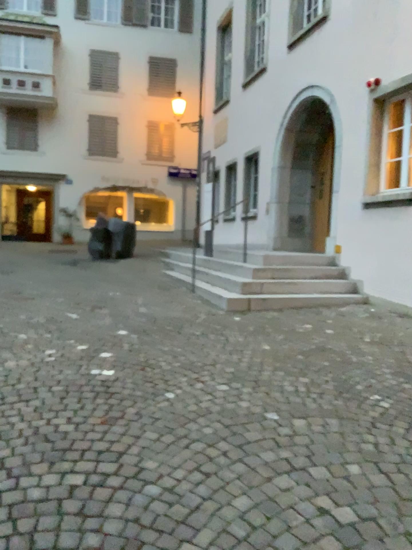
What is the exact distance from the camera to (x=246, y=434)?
2.71 m

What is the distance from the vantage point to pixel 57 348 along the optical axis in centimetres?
415

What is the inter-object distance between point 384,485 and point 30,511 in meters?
1.65

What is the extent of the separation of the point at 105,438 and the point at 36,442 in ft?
1.22

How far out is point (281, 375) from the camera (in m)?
3.63

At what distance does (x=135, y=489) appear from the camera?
2176 millimetres

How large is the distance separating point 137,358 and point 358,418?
73.2 inches

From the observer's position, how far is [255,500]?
83.5 inches

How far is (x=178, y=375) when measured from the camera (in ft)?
11.8

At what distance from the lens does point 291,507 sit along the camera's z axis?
2082 millimetres

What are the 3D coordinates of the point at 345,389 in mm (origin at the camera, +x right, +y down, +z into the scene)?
(1035, 883, 3404)

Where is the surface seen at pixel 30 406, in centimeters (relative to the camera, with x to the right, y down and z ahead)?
(-114, 89, 301)

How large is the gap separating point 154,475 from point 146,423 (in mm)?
537

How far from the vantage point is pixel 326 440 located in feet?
8.70

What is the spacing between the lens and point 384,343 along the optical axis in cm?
447

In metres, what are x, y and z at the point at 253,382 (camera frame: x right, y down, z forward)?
(0.36, 0.86, 3.49)
